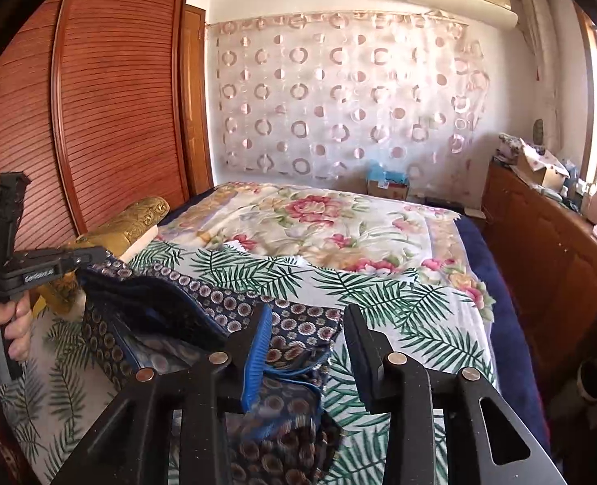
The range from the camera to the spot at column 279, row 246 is 102.0 cm.
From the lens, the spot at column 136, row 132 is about 96.3 cm away.
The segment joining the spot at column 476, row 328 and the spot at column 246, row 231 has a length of 97.7 cm.
